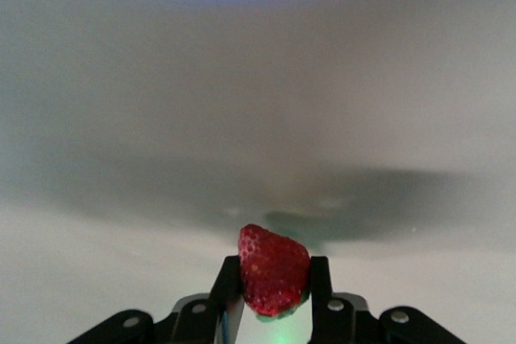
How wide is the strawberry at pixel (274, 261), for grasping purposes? 1.0 inches
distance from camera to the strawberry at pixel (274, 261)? 5.6 inches
